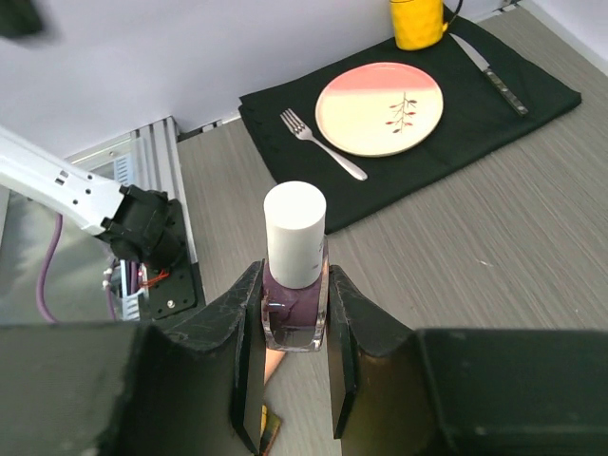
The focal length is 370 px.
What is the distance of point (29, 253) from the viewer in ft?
2.13

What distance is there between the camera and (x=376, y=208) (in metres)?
0.54

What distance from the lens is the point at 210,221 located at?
602 mm

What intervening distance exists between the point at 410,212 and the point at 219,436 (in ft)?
1.64

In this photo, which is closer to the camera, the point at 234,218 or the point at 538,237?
the point at 538,237

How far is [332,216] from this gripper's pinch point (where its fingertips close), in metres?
0.40

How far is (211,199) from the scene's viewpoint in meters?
0.62

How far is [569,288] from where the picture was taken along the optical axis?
44.3cm

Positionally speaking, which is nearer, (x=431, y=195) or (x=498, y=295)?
(x=498, y=295)

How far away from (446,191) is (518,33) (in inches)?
14.31

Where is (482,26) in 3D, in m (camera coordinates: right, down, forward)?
(0.330, -0.376, 0.688)

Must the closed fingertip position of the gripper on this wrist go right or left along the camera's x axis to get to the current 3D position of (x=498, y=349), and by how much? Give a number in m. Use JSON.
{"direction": "right", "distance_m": 0.020}

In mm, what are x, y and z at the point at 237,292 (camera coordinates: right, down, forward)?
(-20, 19, 108)

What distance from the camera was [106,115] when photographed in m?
0.69

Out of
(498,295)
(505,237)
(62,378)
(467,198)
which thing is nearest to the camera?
(62,378)

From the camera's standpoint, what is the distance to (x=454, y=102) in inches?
23.73

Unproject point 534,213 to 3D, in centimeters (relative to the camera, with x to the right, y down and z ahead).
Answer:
(30.8, -1.9, 49.6)

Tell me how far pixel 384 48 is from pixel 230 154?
35.5 cm

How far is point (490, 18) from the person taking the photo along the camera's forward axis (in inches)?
27.24

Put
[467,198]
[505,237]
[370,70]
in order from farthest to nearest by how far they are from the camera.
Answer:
1. [370,70]
2. [467,198]
3. [505,237]

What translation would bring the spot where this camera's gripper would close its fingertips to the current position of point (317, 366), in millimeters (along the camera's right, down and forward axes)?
(18, 155, 313)

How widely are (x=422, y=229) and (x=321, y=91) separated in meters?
0.33

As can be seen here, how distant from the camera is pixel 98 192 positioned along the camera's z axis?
43.6 cm

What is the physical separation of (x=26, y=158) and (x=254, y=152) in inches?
13.36

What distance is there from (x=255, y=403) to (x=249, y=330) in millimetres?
28

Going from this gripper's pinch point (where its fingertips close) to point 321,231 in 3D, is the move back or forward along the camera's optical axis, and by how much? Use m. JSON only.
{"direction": "back", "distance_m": 0.050}
